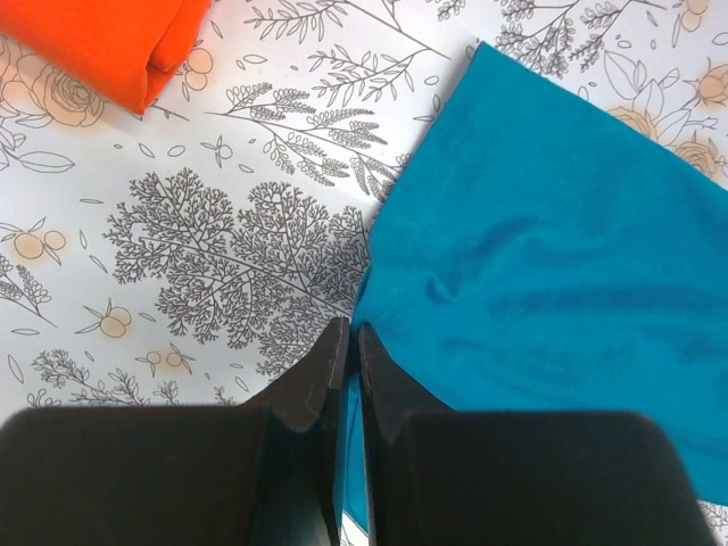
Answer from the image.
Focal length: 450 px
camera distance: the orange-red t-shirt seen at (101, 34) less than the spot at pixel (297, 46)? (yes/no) Yes
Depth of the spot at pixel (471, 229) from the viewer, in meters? About 0.202 meters
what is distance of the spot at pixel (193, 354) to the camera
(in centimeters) About 20.6 centimeters
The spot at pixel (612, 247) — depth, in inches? About 8.2 inches
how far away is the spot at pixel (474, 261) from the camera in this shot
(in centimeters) About 20.4 centimeters
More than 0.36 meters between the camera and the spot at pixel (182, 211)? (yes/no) No
